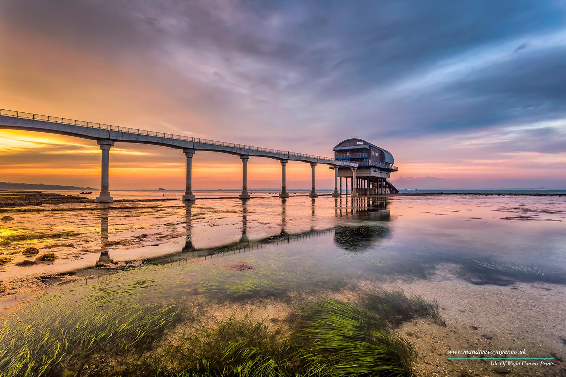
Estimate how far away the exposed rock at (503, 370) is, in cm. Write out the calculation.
Edge pixels: (494, 370), (510, 370)
Real span: about 19.4 cm
Apparent span = 510 - 494 = 16 px
Focal length: about 220 px
Distance from the camera = focal length * real span / apparent span = 220 * 19.4 / 16 = 266.8 cm
